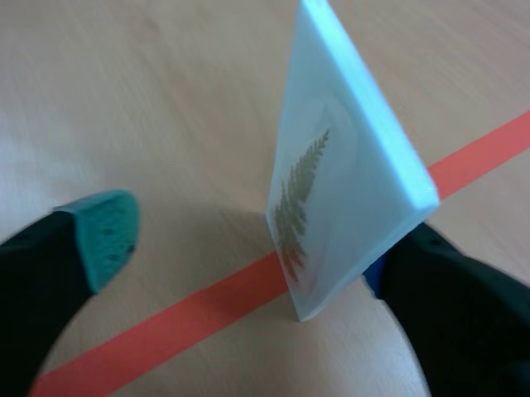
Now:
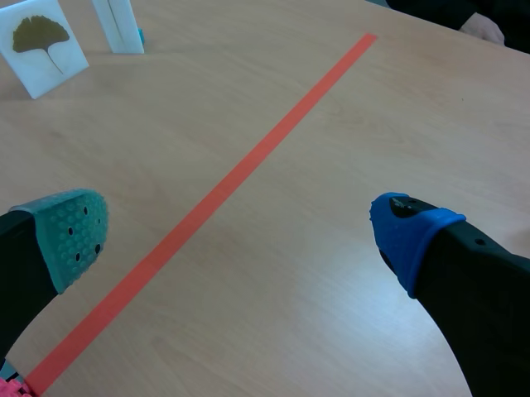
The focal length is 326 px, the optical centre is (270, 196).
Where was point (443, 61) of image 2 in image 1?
out of view
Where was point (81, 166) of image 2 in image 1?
[153, 81]
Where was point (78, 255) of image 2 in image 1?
on the gripper
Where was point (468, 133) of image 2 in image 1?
out of view
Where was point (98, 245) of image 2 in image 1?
on the gripper
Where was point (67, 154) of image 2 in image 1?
[141, 57]
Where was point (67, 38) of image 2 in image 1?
out of view
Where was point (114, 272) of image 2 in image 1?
[132, 287]
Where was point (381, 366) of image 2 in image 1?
out of view
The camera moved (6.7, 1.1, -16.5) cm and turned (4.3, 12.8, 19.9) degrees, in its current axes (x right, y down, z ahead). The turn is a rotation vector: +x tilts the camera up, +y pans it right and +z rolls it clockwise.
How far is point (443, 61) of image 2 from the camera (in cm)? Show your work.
Match in image 1: out of view, so can't triangulate
Estimated depth ≈ 49.0 cm
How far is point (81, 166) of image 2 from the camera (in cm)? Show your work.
Match in image 1: (153, 81)
Lens distortion: small
With the camera's turn undone = (153, 81) rotated by (-4.3, -12.8, -19.9) degrees = (33, 159)
Disparity in x = 33 − 81 = -48 px
Pixels from centre = 33 − 270 = -237 px
Depth = (focal length × move right − pixels from centre × move ahead) / disparity = (326 × 6.7 − (-237) × (-16.5)) / (-48) = (2184.2 − 3910.5) / (-48) = -1726.3 / (-48) = 36.0 cm
